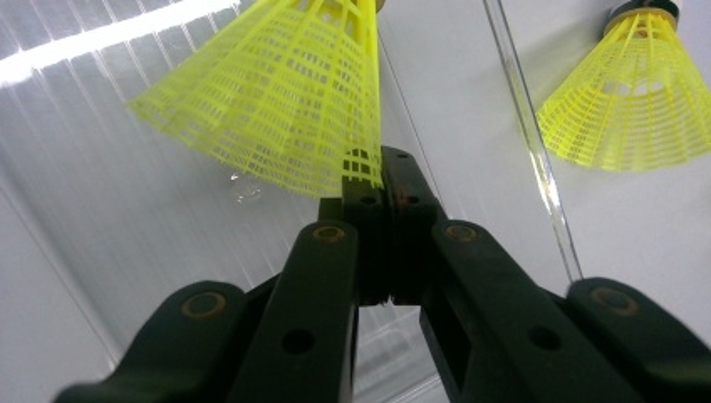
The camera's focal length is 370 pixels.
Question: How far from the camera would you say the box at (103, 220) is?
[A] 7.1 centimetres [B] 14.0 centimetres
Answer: [B]

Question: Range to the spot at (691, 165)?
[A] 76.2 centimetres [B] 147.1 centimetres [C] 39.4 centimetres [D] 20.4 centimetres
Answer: [D]

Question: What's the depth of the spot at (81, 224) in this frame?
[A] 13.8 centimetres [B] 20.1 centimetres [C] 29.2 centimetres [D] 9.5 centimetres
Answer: [A]

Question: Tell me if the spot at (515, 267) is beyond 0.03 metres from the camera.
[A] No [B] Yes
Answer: [B]

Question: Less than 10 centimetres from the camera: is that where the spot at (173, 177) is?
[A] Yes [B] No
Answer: [B]

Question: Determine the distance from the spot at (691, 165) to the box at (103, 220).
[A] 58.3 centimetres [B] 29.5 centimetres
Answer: [B]

